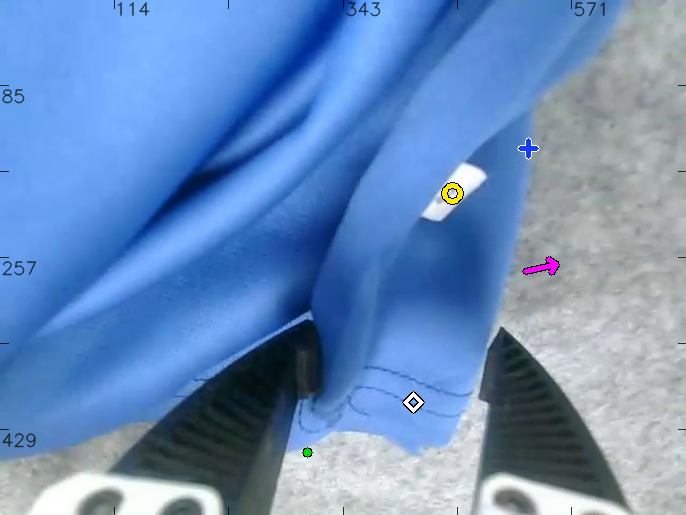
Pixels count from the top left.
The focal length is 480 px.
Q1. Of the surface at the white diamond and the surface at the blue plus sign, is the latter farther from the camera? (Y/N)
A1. N

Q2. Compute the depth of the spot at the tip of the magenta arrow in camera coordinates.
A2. Around 126 mm.

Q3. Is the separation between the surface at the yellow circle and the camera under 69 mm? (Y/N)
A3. N

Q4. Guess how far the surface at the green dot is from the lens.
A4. 157 mm.

